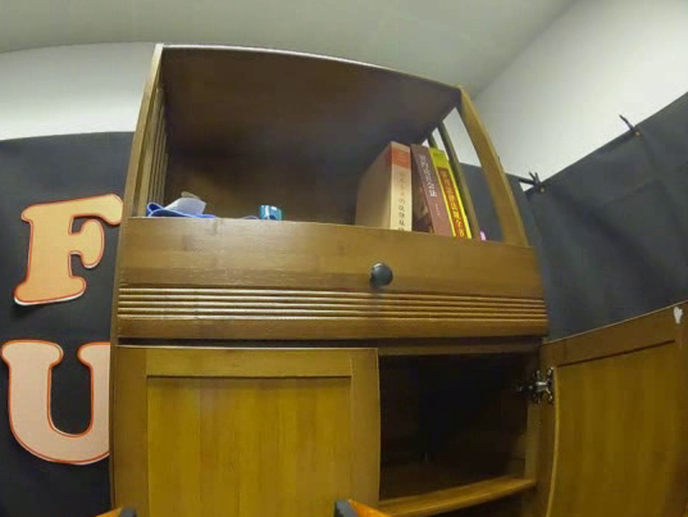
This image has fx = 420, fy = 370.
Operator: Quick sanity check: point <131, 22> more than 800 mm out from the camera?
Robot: yes
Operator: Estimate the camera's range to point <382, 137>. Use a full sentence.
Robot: The range from the camera to point <382, 137> is 943 mm.
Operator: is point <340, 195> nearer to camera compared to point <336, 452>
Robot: no
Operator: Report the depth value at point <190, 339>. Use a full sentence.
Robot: The depth of point <190, 339> is 374 mm.
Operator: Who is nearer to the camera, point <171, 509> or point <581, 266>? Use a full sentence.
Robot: Between point <581, 266> and point <171, 509>, the nearer to the camera turns out to be point <171, 509>.
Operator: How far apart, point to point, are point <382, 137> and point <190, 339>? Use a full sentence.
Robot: Point <382, 137> and point <190, 339> sit about 748 mm from each other.
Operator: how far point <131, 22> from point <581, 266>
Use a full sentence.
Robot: The distance of point <131, 22> from point <581, 266> is about 2444 mm.
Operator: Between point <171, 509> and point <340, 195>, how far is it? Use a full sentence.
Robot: Point <340, 195> and point <171, 509> are 831 mm apart.
